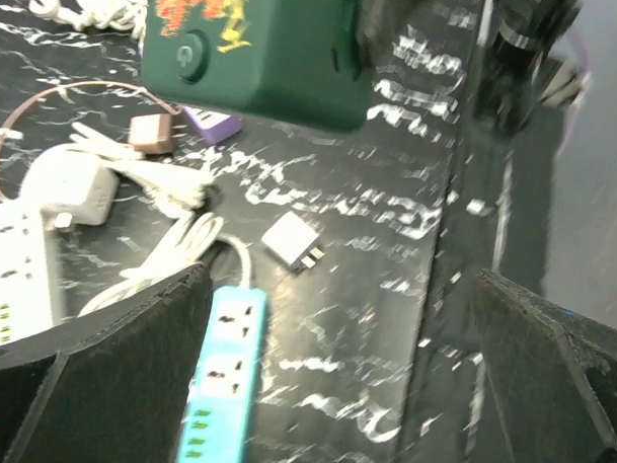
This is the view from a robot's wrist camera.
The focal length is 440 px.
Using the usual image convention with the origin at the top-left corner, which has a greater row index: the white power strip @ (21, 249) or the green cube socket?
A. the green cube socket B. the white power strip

B

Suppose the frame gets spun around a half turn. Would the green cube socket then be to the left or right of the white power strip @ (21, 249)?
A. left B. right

A

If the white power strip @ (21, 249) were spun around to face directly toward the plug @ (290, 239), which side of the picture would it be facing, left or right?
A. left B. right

B

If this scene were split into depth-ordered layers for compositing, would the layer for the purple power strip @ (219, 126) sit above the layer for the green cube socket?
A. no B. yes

A

